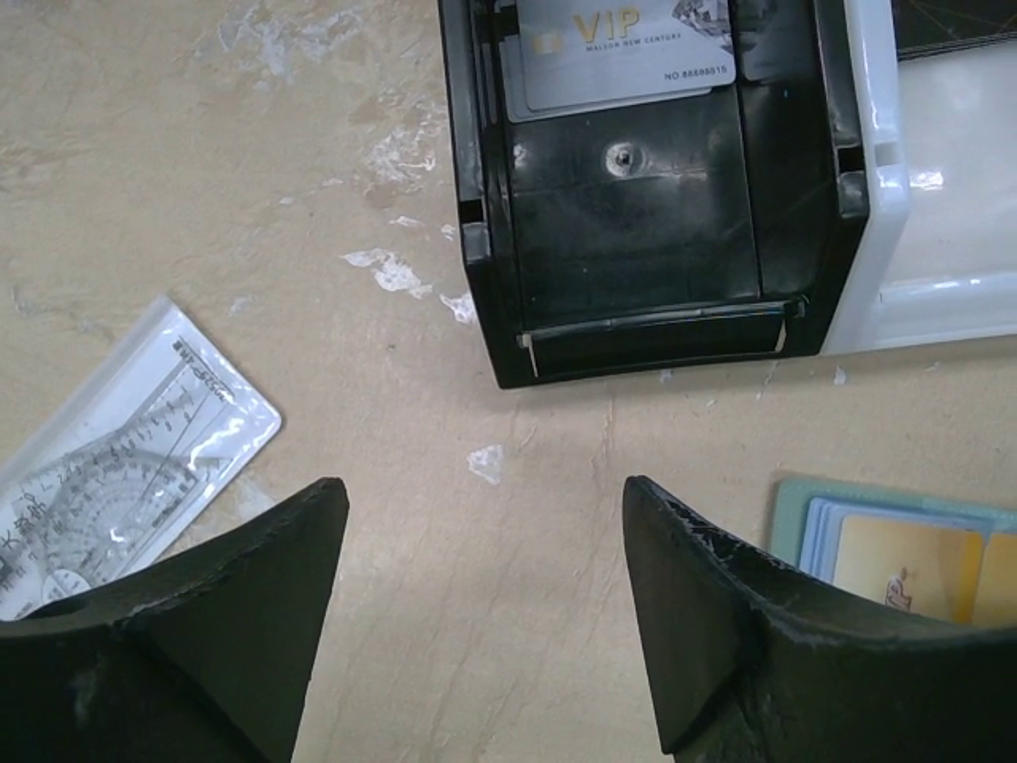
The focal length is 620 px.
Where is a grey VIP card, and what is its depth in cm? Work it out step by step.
Location: (591, 54)
Opposite edges: (518, 58), (733, 58)
Apparent size = 733 - 518 = 215 px
Real size ≈ 8.7 cm
Depth = focal length · real size / apparent size = 620 · 8.7 / 215 = 25.1 cm
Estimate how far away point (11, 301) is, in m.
0.291
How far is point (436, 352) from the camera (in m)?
0.271
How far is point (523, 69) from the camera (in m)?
0.257
